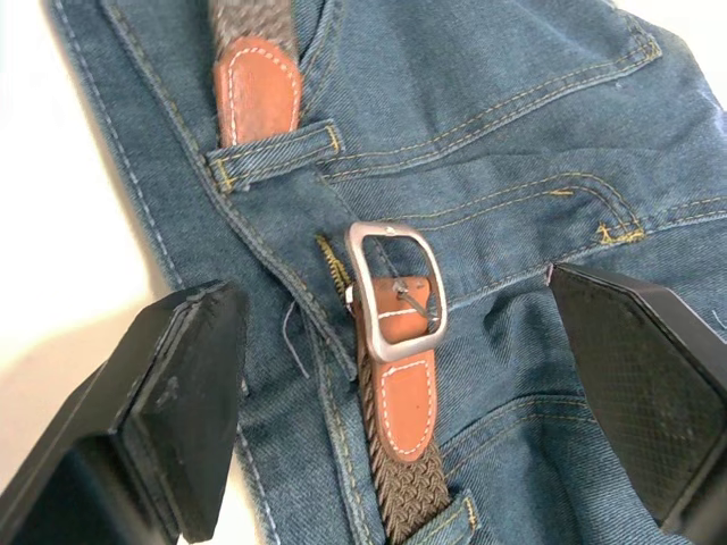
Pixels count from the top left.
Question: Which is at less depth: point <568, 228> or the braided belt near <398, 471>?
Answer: braided belt near <398, 471>

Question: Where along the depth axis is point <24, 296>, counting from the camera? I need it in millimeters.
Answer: 90

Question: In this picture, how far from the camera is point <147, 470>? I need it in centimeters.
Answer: 5.8

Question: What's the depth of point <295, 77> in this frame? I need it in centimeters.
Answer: 12.0

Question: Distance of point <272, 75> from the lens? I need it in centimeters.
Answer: 11.5

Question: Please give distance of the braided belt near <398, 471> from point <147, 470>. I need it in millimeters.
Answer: 62

